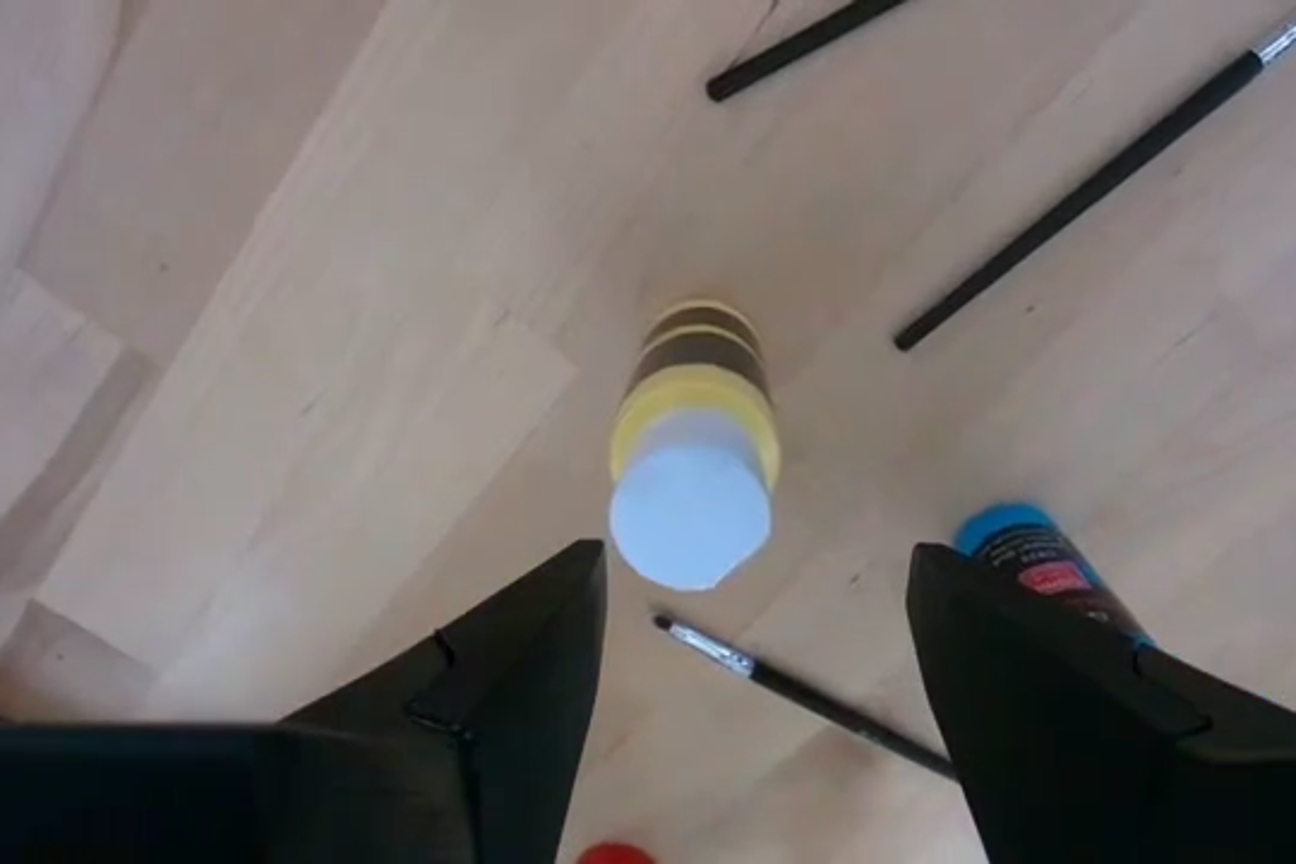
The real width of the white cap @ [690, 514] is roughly 1.0 in.
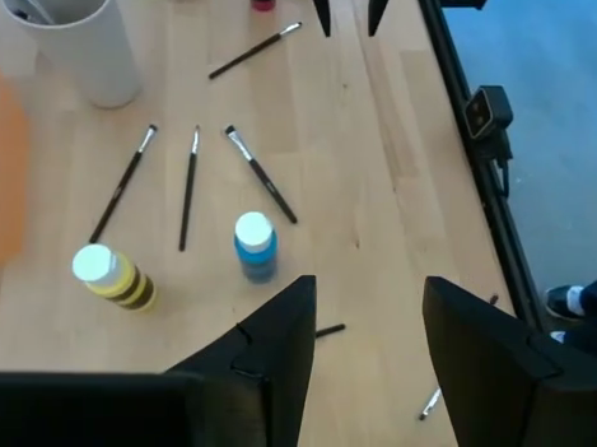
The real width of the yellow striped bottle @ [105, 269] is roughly 1.4 in.
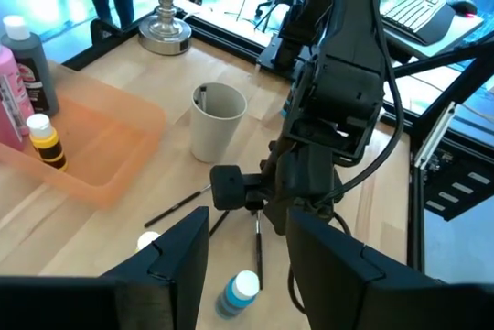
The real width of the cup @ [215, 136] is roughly 2.8 in.
